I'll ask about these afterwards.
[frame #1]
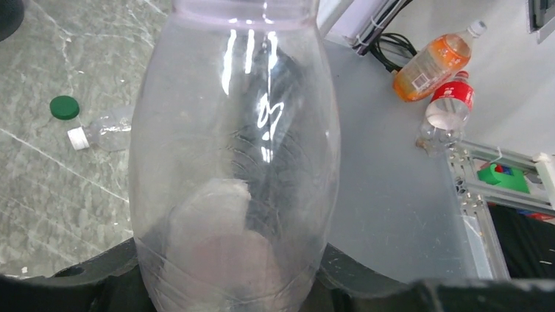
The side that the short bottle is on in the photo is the right.
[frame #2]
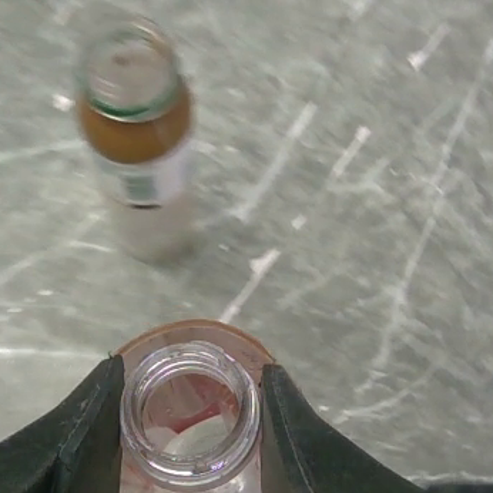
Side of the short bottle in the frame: left.
